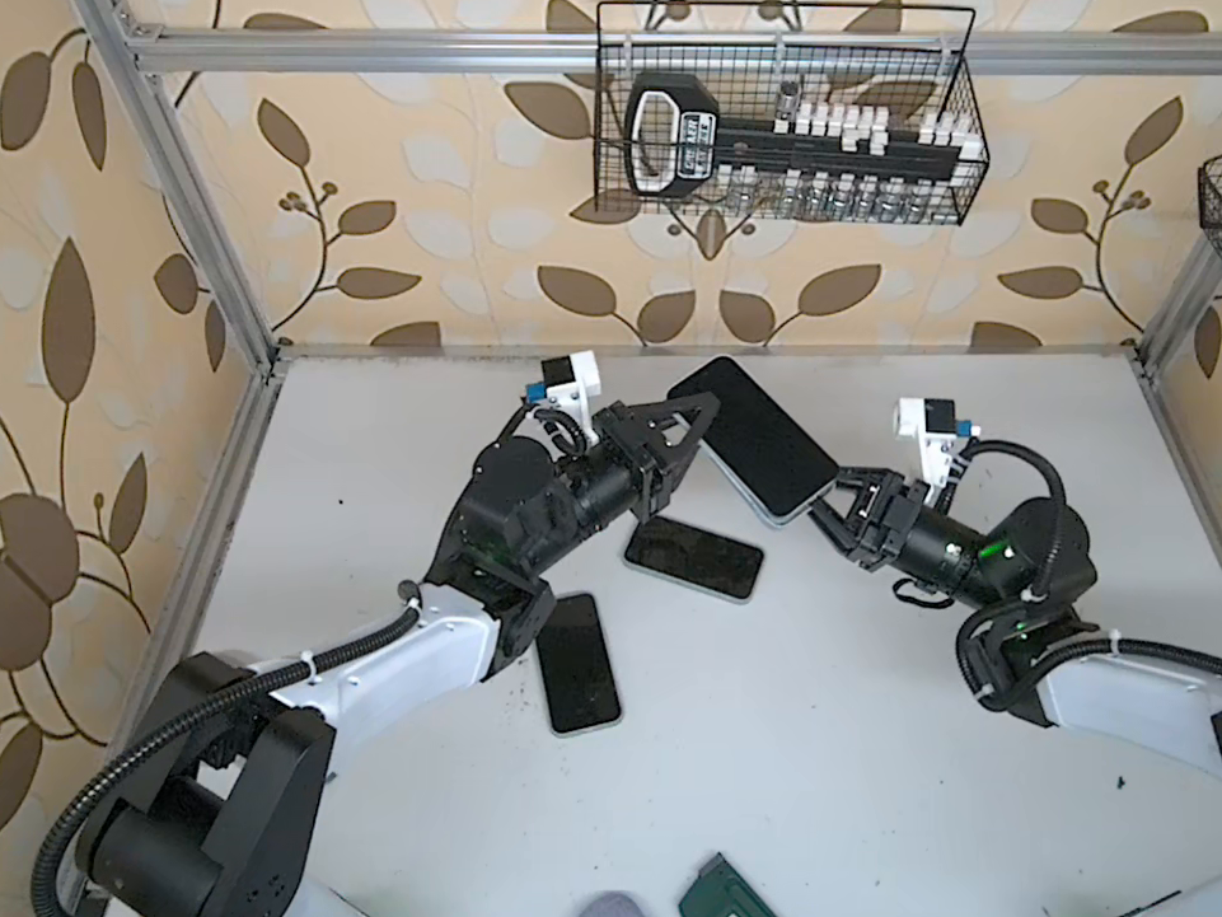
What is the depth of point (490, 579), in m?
0.67
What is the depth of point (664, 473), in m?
0.71
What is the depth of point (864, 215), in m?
0.91
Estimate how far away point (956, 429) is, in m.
0.76
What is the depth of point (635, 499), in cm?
72.5
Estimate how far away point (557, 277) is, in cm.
117.5
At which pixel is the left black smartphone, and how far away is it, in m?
(574, 654), 0.951 m
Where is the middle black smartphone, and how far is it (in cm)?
(651, 536), 104.6 cm
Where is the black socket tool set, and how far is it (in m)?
(805, 159), 0.850 m
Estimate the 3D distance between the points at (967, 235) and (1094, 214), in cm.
14.4
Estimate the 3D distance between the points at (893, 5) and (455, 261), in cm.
57.0
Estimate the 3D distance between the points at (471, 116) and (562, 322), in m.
0.30
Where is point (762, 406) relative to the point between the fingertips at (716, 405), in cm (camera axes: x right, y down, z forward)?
3.7, 0.1, -0.4
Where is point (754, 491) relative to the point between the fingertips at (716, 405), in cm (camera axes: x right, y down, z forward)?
2.6, 6.9, -4.3
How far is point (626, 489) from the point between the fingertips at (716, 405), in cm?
11.1
